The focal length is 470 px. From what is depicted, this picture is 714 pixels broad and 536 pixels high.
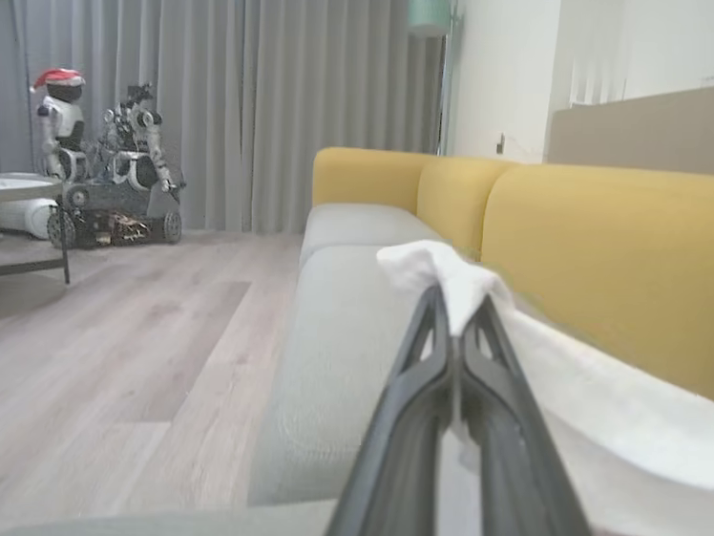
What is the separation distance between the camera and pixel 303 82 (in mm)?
3554

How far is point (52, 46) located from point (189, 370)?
3.05 meters

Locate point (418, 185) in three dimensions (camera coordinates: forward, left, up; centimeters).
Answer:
(279.4, -37.2, 49.5)

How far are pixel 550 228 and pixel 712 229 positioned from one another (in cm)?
49.6

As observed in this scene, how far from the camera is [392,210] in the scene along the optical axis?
2.56 meters

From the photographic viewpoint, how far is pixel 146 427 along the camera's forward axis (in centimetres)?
120.7

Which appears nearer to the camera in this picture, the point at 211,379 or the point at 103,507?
the point at 103,507

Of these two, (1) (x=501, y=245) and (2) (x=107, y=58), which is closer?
(1) (x=501, y=245)

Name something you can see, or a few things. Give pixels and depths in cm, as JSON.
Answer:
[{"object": "yellow backrest", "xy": [682, 276], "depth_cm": 63.0}]

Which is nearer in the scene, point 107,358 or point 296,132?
point 107,358

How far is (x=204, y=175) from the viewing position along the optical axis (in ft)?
12.00

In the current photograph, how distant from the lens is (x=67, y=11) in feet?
11.17

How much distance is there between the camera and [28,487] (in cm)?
100.1

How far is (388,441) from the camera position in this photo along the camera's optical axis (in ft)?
0.22

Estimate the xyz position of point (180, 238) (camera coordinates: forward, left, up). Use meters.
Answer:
(3.298, 1.116, 0.194)

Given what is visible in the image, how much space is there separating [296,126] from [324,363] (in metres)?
3.15

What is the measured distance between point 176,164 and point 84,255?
3.528 ft

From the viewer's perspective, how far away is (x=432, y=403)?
7.5 cm
